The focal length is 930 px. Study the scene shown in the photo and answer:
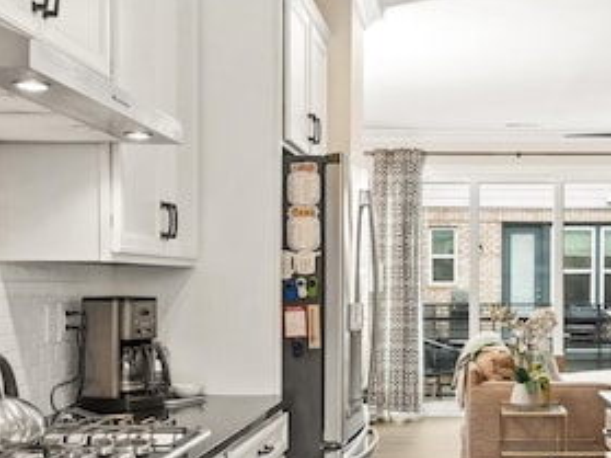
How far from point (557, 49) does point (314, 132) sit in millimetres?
2300

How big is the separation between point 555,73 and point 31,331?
4334 mm

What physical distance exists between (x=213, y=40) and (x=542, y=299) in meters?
6.11

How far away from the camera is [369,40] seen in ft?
18.2

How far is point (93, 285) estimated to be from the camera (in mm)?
3370

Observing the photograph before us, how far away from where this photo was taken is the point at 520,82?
21.4ft

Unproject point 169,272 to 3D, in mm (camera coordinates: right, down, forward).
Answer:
(-471, 159, 3409)

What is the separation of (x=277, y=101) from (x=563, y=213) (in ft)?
19.6

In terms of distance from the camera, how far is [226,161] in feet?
11.2

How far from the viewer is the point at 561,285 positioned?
8.72 m

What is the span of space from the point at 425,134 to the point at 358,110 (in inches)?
175

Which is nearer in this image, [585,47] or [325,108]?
[325,108]

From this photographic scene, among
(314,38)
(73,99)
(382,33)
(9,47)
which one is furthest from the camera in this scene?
(382,33)

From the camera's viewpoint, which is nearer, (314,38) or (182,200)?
(182,200)

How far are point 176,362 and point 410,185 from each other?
556 cm

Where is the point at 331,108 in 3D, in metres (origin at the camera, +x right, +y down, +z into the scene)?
(0.13, -0.54, 4.25)

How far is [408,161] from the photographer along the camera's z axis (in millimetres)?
8725

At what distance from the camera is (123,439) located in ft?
7.65

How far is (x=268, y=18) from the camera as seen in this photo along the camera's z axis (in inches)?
133

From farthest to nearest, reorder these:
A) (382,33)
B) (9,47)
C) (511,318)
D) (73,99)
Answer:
1. (511,318)
2. (382,33)
3. (73,99)
4. (9,47)

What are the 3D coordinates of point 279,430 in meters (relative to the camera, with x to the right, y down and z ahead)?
(-0.09, 0.69, 3.18)

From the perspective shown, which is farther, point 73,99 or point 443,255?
point 443,255

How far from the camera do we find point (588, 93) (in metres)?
6.77
